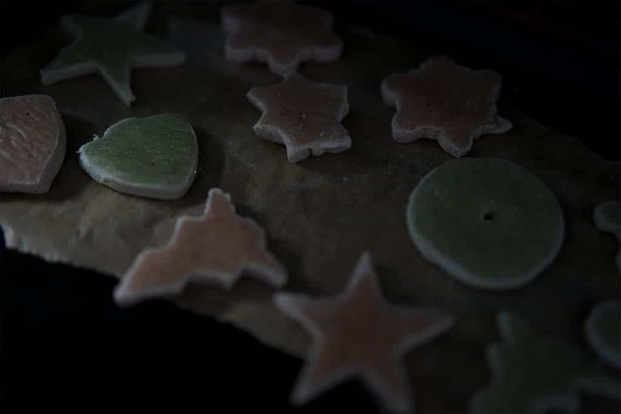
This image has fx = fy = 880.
[INFO] deeper object, the pink star shape at (302, 116) vs the salt dough shape at (202, 255): the pink star shape
[INFO] the white dough shape at edge at (144, 157) z-depth: 15.2 in
[INFO] the pink star shape at (302, 116) aperture needed: 2.1 in
[INFO] the green dough shape at (486, 222) depth from viewpoint: 14.3 in
